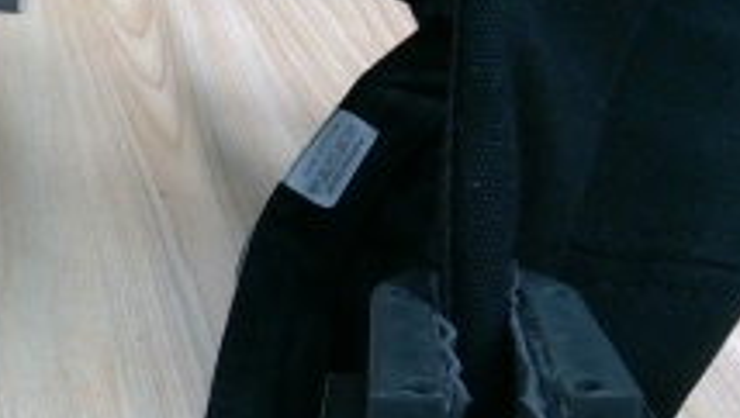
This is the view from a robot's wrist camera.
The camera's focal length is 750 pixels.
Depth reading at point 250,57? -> approximately 352 mm
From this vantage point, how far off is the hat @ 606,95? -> approximately 123 mm
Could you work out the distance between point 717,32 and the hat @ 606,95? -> approximately 35 mm
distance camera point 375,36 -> approximately 391 mm
